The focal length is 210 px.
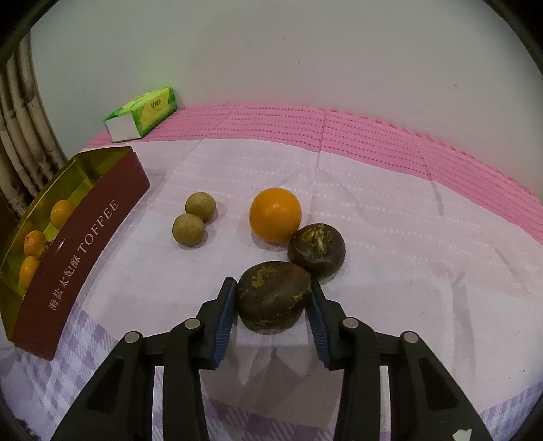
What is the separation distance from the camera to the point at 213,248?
149 mm

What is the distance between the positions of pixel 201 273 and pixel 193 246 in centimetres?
2.5

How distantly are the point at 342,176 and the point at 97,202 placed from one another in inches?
9.16

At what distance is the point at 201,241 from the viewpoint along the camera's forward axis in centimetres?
15.3

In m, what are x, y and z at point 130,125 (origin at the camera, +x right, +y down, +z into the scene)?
(-0.249, -0.185, 0.276)

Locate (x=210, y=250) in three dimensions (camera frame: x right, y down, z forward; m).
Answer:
(-0.044, 0.015, 0.147)

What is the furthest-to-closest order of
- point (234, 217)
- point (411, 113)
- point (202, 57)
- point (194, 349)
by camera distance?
point (202, 57)
point (411, 113)
point (234, 217)
point (194, 349)

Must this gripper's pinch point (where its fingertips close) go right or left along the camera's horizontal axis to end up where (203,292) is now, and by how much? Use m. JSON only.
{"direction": "left", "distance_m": 0.045}

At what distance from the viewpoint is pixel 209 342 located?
0.07 metres

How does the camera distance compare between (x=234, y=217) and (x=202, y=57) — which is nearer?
(x=234, y=217)

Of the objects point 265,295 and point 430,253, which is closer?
point 265,295

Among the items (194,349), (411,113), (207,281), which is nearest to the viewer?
(194,349)

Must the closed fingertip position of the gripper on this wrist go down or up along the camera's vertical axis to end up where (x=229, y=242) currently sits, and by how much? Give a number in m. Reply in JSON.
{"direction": "up", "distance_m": 0.027}

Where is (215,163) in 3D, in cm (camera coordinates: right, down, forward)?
(-6.0, -7.3, 21.6)

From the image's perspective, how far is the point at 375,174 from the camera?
0.20m

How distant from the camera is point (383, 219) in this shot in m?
0.16

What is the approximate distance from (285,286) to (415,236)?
128mm

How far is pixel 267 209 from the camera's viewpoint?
130 millimetres

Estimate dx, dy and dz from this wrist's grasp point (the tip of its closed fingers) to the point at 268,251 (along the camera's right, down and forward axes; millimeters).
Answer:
(-2, -22, 16)

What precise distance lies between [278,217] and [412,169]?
0.643 feet

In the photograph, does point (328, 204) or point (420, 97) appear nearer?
point (328, 204)

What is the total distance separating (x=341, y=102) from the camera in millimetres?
286

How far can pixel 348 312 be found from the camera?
0.12 m

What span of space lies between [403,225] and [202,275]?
0.542 feet

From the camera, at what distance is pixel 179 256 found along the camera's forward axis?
0.14 meters

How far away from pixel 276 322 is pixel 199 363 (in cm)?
4.3

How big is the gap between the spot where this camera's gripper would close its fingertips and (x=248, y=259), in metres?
0.03
